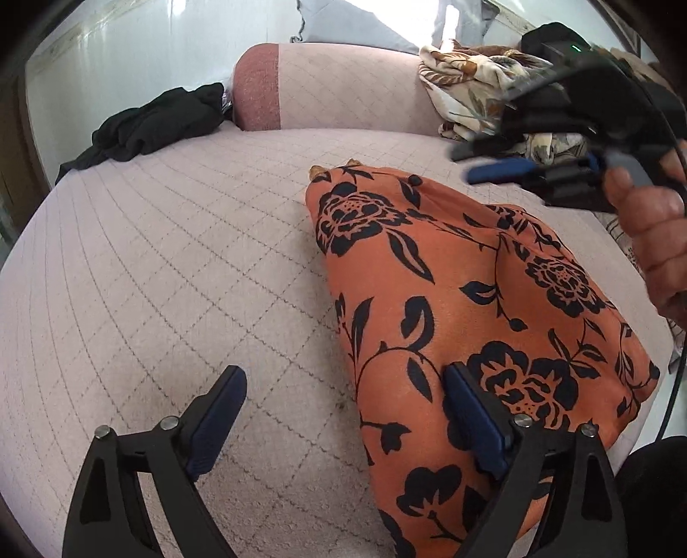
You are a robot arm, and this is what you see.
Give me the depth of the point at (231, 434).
11.6 centimeters.
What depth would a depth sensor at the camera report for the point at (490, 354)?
11.1 centimeters.
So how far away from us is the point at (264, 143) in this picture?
37.2 centimeters.
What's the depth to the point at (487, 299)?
12.7 centimeters.
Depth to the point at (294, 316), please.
16.8 centimeters.
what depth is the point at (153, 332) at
14.6 centimeters.
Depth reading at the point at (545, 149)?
35.9 centimeters.
